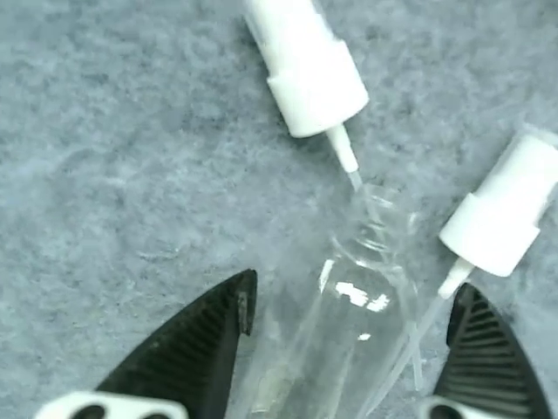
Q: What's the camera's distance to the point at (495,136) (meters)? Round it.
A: 0.12 meters
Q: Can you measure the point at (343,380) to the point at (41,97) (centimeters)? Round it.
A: 14 centimeters
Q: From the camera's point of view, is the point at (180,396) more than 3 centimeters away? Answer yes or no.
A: yes
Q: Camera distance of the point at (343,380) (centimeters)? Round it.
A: 14 centimeters
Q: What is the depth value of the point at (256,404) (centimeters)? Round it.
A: 14 centimeters
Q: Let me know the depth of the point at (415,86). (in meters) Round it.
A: 0.11 meters
